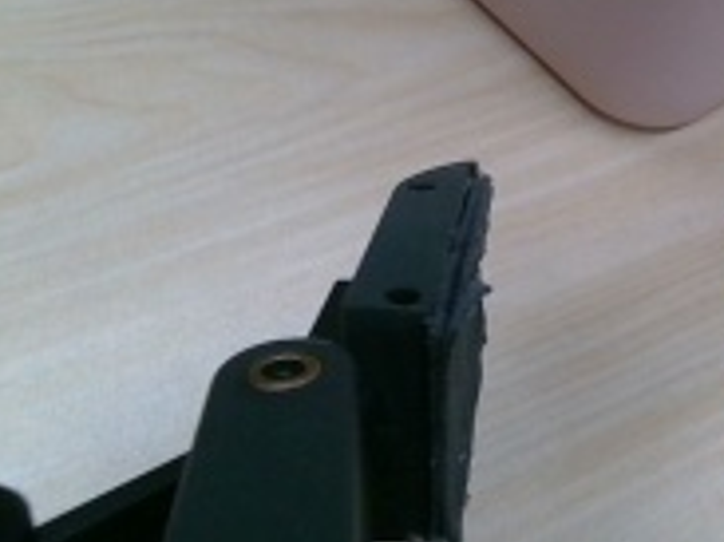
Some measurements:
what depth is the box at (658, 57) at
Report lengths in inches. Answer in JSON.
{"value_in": 6.8}

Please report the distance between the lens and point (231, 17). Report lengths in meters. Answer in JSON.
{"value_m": 0.210}

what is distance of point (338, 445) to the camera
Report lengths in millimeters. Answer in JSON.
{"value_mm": 67}

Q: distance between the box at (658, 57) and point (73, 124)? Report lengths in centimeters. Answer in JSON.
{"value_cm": 12.3}

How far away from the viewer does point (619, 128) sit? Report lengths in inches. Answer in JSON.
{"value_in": 7.7}

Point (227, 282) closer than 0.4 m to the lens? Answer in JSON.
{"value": true}

